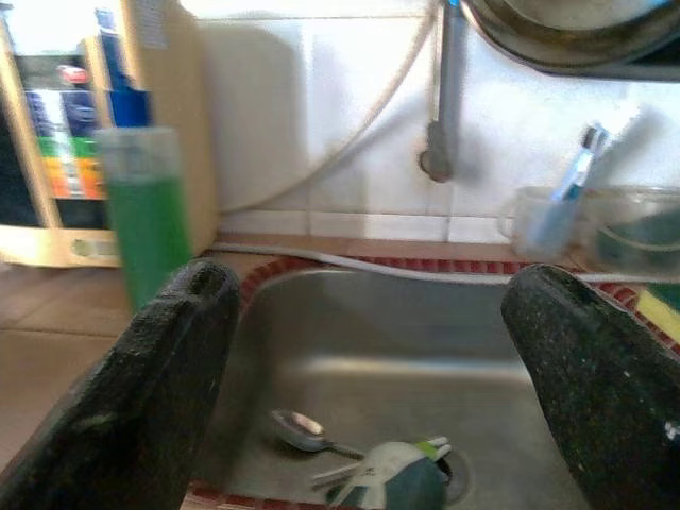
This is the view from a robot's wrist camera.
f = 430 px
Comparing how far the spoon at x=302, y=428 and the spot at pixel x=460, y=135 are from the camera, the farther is the spot at pixel x=460, y=135.
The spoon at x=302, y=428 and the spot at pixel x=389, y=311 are 16.5 cm apart.
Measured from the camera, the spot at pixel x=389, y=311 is 51.2 cm away.
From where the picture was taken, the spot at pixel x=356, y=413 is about 48.6 cm away.
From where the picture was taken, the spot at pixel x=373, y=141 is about 52.9 cm away.
